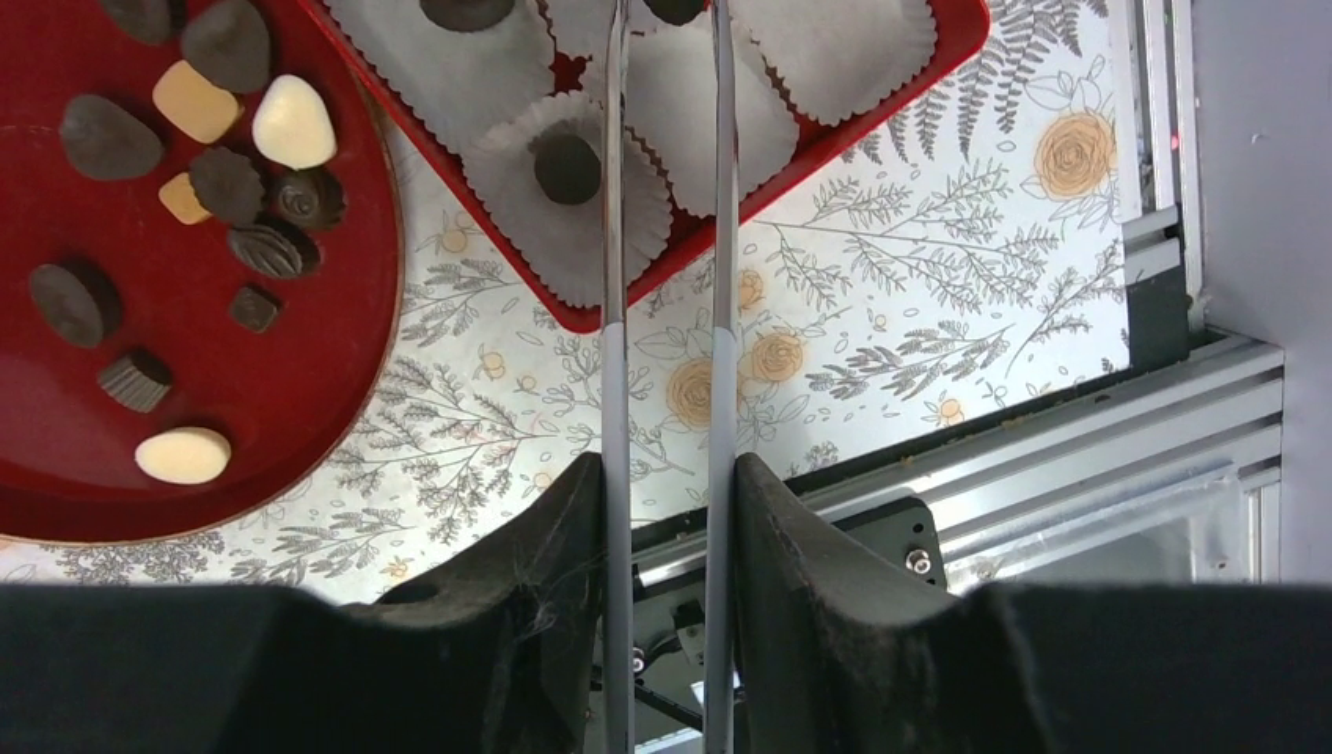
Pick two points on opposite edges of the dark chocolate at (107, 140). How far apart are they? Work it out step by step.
Real size ≈ 3.1 cm
Edges: (83, 175), (127, 114)
Size in pixels = √((127 - 83)² + (175 - 114)²) = 75 px
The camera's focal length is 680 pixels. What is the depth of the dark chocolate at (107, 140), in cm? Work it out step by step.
Depth = focal length × real size / size in pixels = 680 × 3.1 / 75 = 28.1 cm
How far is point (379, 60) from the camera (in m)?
0.269
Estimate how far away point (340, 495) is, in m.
0.352
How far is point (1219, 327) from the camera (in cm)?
40.4
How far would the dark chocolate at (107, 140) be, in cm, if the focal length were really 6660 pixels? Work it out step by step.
Depth = focal length × real size / size in pixels = 6660 × 3.1 / 75 = 275.3 cm
